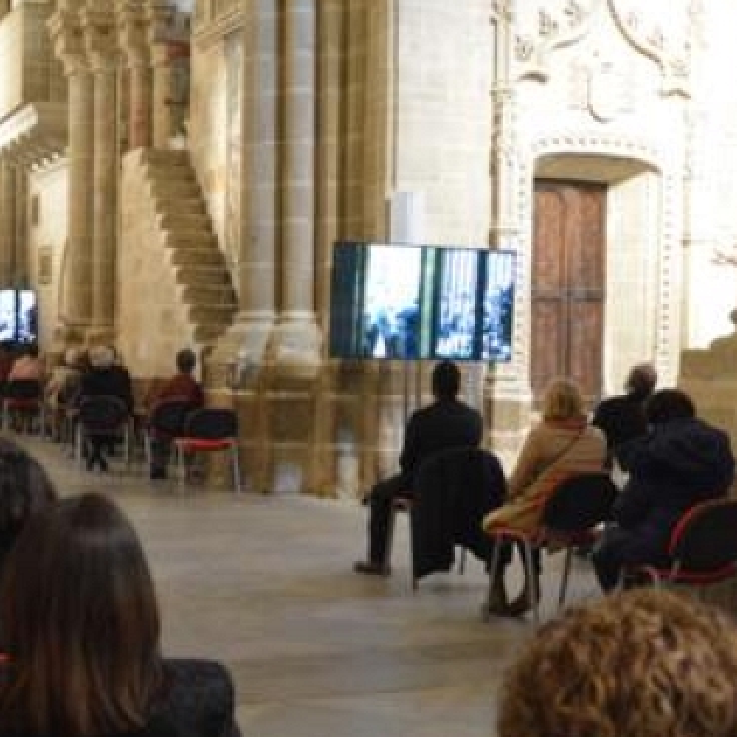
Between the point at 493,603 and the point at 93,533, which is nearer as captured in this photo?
the point at 93,533

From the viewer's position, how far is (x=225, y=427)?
1338 centimetres

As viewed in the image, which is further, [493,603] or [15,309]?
[15,309]

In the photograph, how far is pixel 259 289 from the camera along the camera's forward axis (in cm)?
1440

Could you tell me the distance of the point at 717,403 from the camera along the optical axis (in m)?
8.02

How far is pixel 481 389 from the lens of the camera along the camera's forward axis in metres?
13.8

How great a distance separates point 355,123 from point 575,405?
639 cm

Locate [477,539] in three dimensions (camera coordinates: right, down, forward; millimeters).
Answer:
(553, 868, 8699)

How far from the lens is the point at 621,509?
7.07m

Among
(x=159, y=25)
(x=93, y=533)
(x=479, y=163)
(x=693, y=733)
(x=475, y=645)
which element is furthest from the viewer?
(x=159, y=25)

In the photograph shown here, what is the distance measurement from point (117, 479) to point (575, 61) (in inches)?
207

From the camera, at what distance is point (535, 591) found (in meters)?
7.86

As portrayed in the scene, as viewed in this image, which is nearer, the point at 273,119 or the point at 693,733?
the point at 693,733

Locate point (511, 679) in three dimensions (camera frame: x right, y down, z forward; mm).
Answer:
(120, 261, 1438)

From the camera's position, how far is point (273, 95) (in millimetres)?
14260

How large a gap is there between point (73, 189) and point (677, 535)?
49.7 feet

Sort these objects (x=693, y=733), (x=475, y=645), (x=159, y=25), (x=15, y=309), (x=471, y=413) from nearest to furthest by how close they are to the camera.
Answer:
(x=693, y=733) < (x=475, y=645) < (x=471, y=413) < (x=159, y=25) < (x=15, y=309)

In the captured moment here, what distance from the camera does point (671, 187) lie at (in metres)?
15.2

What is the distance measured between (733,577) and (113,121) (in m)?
14.4

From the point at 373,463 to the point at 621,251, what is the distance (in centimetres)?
348

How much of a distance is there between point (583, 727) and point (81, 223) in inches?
770

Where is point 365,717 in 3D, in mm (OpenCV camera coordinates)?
(-10, 1225, 5977)

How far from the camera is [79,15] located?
2017cm
